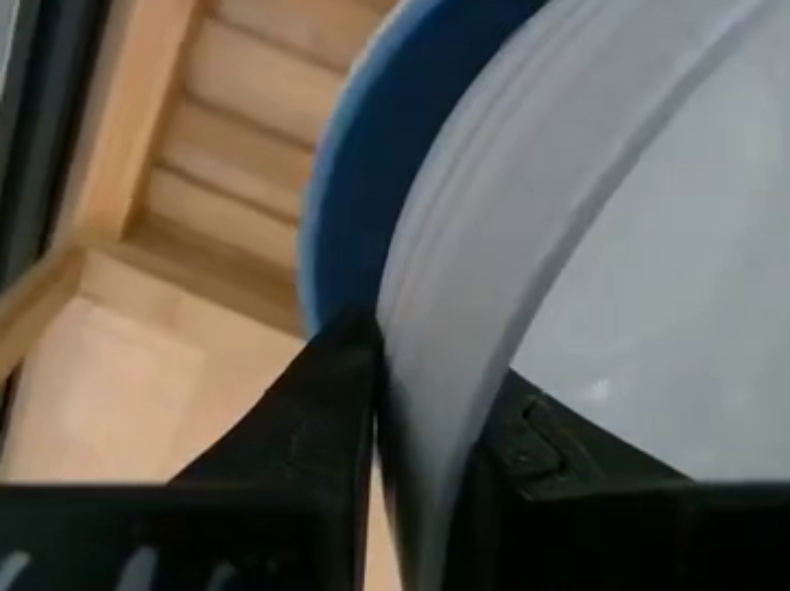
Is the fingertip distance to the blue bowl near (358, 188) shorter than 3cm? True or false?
false
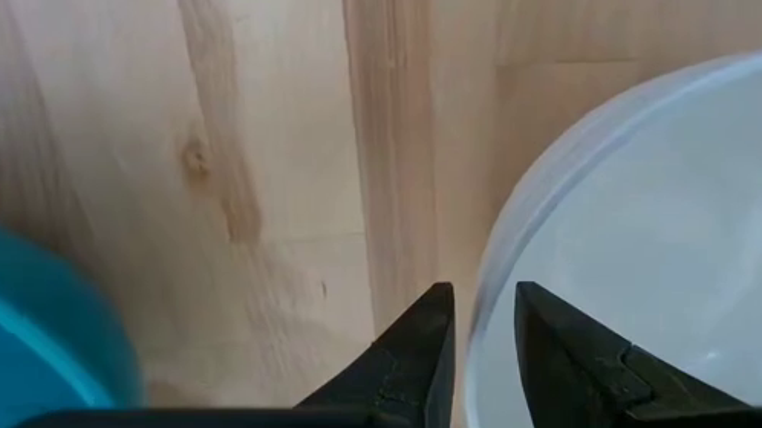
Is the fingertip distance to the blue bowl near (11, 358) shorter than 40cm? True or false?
true
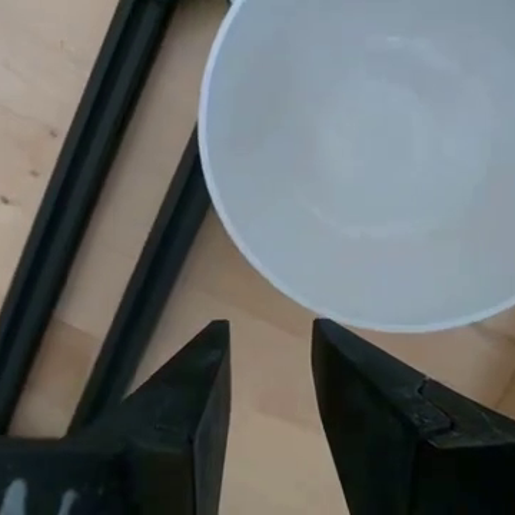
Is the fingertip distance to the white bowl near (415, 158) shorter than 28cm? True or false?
true
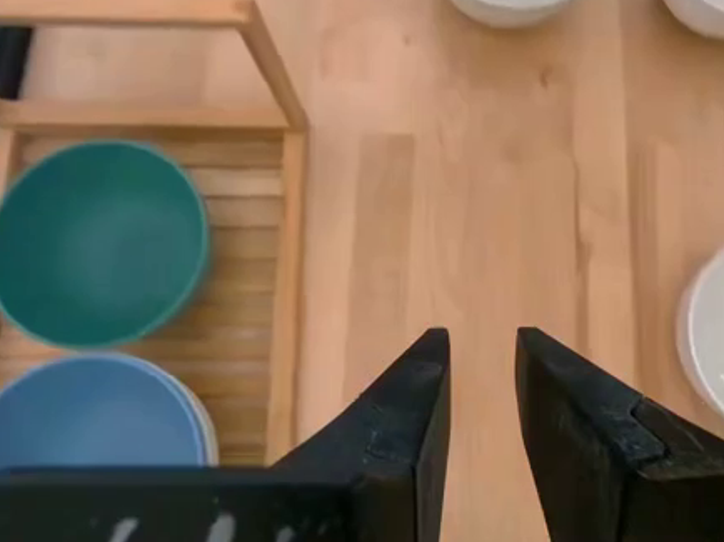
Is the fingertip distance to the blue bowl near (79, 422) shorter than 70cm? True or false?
true
